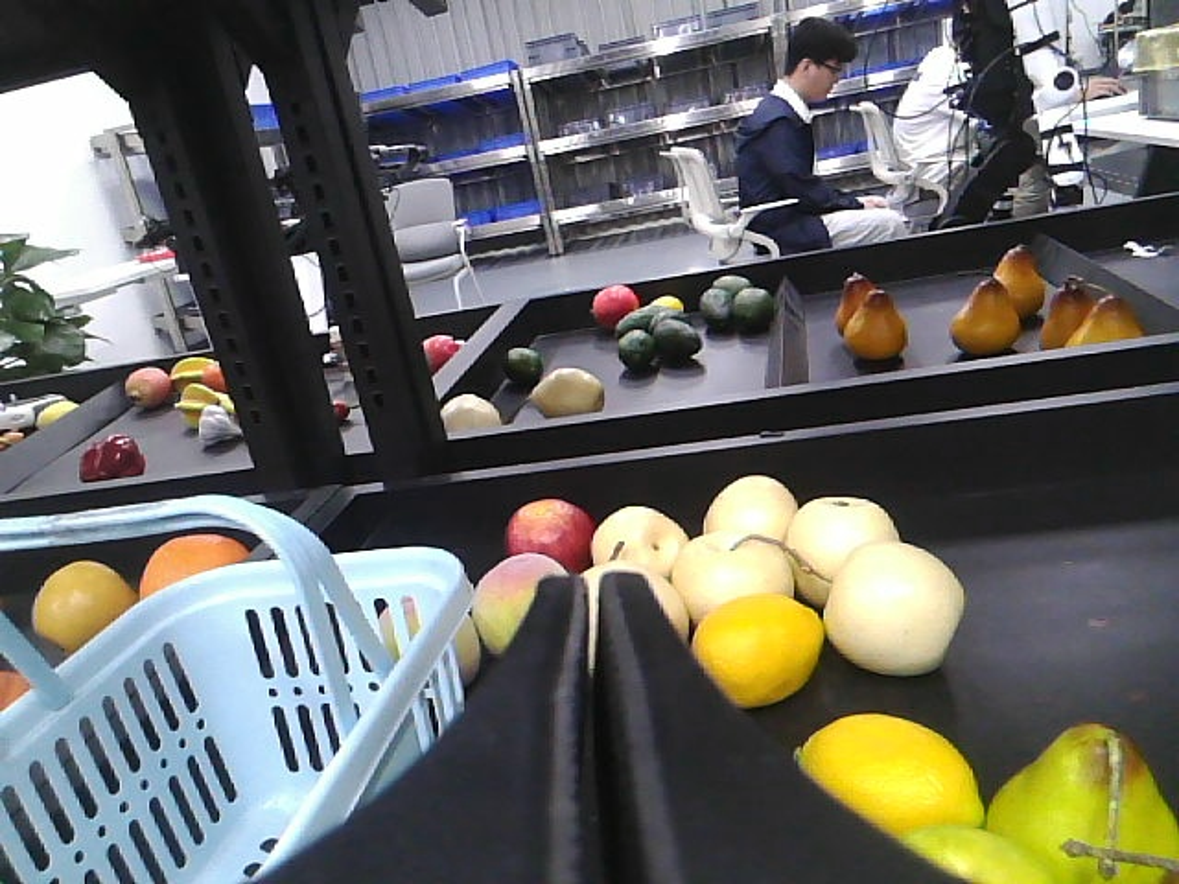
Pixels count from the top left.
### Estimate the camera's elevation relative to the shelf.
about 37.0cm

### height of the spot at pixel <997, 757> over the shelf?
about 0.0cm

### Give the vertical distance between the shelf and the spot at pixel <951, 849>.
about 7.0cm

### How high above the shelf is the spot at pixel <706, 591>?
about 5.0cm

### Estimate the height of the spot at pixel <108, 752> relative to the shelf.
about 10.9cm

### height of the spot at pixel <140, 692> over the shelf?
about 12.0cm

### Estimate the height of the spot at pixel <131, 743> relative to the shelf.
about 10.1cm

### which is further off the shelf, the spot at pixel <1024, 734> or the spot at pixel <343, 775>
the spot at pixel <343, 775>

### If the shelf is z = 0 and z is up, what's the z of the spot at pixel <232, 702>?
about 7.9cm

